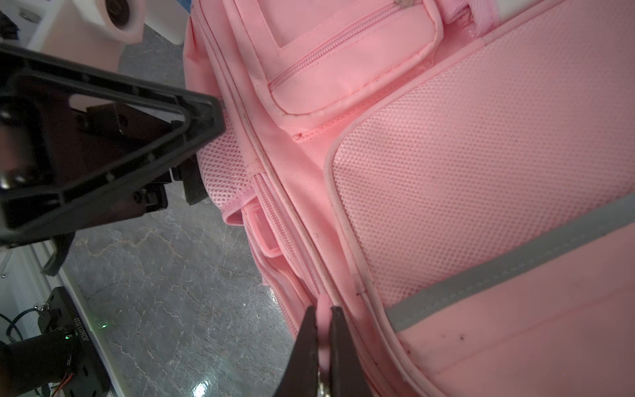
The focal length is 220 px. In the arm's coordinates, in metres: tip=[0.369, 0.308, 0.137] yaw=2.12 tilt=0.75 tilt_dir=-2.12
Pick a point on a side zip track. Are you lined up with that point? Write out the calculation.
Side zip track: at (275, 192)
Where the gripper would land if lowered vertically: (332, 313)
Gap right in the picture ~ -0.034 m
Gap up in the picture ~ 0.056 m
Picture right, in the arm's axes = (cos(yaw), sin(yaw)) = (cos(2.12), sin(2.12)) = (-0.522, 0.853)
Picture up, in the arm's axes = (-sin(yaw), cos(yaw)) = (-0.853, -0.522)
Move = gap right * picture right + gap up * picture up = -0.034 * (-0.522, 0.853) + 0.056 * (-0.853, -0.522) = (-0.030, -0.058) m
New position = tip + move = (0.369, 0.308) + (-0.030, -0.058) = (0.339, 0.250) m
Distance to move = sqrt((-0.030)**2 + (-0.058)**2) = 0.065 m
Lined up (within 0.02 m)? 0.065 >= 0.02, so no
